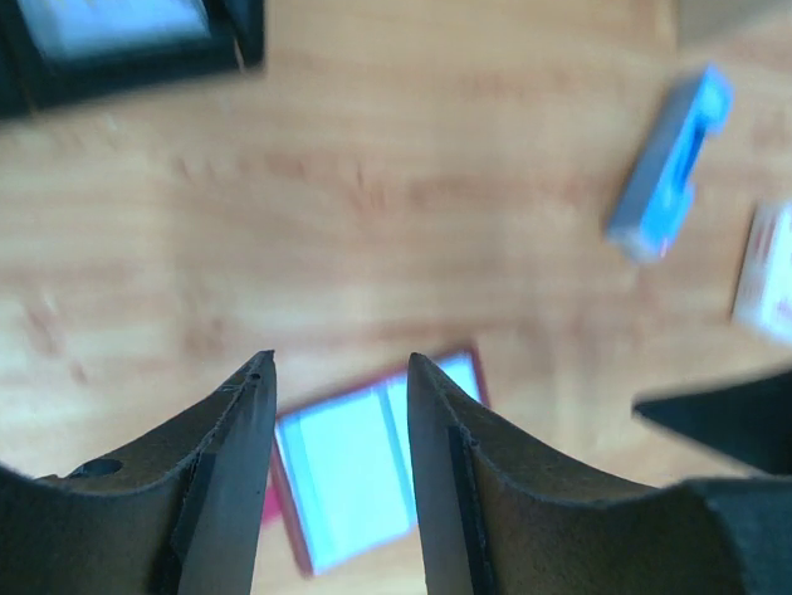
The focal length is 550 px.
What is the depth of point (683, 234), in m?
0.467
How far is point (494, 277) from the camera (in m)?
0.393
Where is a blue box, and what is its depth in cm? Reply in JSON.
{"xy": [651, 210], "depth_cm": 40.8}
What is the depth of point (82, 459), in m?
0.291
